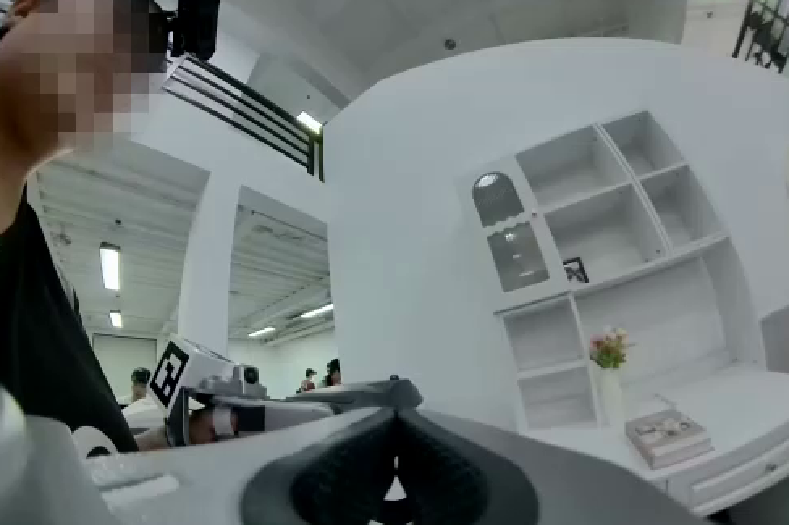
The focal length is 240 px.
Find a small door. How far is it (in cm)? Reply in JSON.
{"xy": [511, 239], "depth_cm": 91.0}
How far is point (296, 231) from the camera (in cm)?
235.0
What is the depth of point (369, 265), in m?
1.645
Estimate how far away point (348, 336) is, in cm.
165.2
